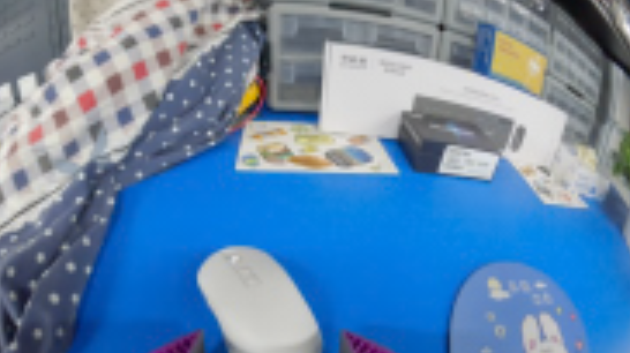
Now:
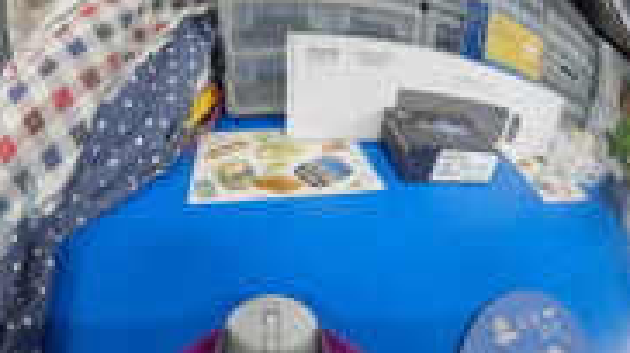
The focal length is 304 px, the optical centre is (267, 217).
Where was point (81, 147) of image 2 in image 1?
[150, 112]
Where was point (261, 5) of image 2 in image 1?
[304, 17]
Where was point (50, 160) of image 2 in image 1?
[123, 118]
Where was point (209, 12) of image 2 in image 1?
[260, 18]
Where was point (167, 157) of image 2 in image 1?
[219, 133]
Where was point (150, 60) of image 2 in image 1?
[212, 52]
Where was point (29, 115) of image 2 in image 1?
[111, 78]
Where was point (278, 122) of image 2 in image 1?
[312, 118]
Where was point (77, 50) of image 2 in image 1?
[154, 33]
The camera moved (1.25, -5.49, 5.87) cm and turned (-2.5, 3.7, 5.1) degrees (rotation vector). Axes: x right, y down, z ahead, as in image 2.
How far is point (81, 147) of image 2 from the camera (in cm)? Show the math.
In image 1: (150, 112)
Lens distortion: too large to triangulate
Depth ≈ 24.8 cm
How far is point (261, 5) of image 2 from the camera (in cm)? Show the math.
In image 1: (304, 17)
Lens distortion: too large to triangulate
Depth ≈ 31.5 cm
